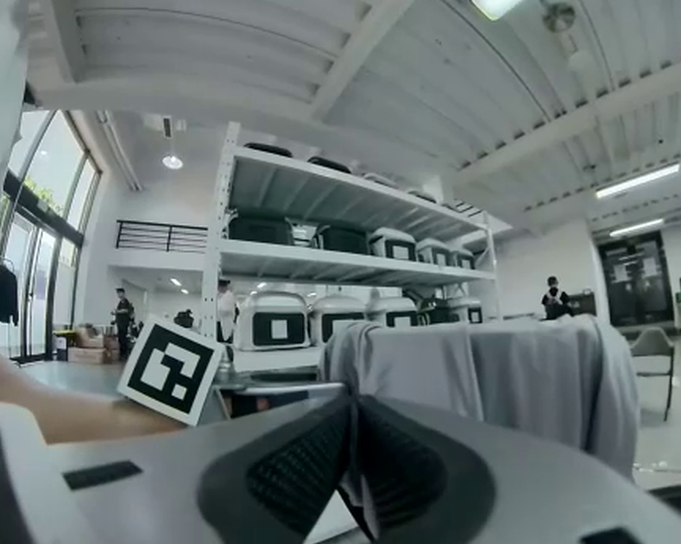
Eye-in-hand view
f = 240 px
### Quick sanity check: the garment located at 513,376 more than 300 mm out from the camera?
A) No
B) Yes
A

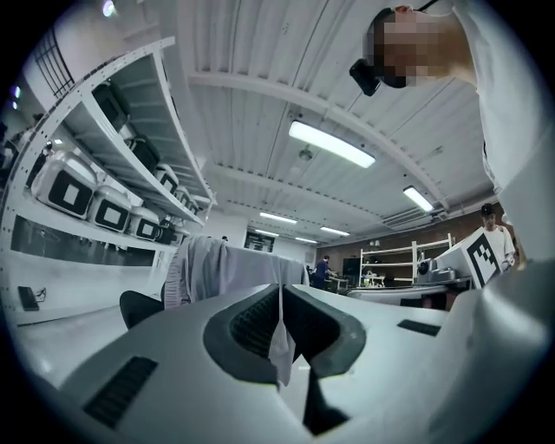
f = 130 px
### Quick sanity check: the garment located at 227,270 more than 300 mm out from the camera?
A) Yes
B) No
B

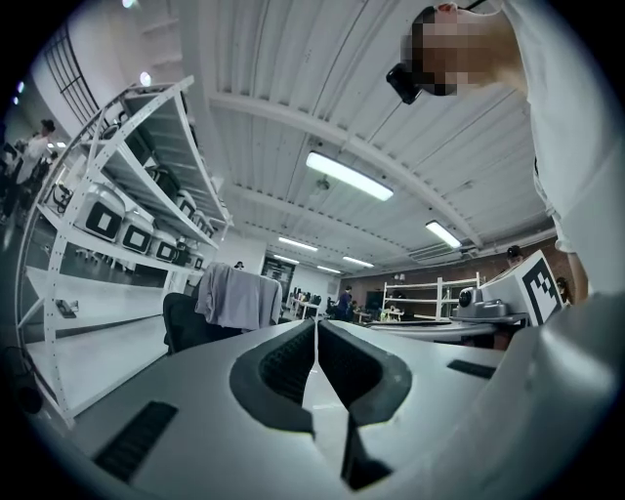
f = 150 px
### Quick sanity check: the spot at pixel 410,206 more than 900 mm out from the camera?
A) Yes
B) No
A

